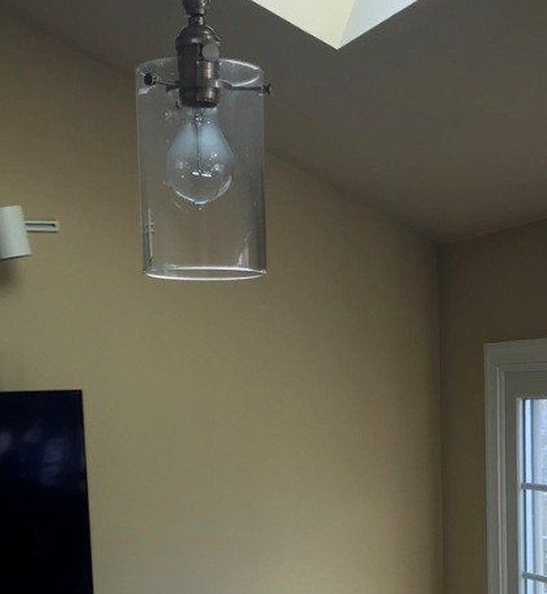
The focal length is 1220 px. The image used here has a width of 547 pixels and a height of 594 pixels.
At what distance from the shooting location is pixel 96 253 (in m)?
4.25

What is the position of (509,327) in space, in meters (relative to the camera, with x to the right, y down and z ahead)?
(0.83, 0.11, 4.23)

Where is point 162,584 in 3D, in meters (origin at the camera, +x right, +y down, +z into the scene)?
(-0.39, 1.01, 4.27)

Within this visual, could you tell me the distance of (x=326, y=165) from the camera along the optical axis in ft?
14.3

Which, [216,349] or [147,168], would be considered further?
[216,349]

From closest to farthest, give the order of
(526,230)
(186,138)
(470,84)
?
(186,138), (470,84), (526,230)

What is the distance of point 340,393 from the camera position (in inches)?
179

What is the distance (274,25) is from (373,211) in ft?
4.32

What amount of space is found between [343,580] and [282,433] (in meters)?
0.61

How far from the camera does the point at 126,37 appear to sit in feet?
13.1

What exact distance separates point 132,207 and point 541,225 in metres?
1.40

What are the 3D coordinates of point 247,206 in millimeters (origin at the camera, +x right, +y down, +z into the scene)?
(-30, -109, 1502)

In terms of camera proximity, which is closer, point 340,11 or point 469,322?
point 340,11

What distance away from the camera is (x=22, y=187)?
421 cm

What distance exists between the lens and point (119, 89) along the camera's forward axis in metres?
4.33

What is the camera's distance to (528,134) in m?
3.43

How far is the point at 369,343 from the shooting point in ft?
15.1

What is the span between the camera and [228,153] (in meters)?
1.49

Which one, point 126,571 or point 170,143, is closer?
point 170,143

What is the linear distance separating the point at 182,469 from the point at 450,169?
4.64 ft

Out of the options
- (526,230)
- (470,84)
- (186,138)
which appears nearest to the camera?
(186,138)

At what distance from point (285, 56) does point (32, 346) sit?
133cm

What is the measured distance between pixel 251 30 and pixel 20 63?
3.51 ft
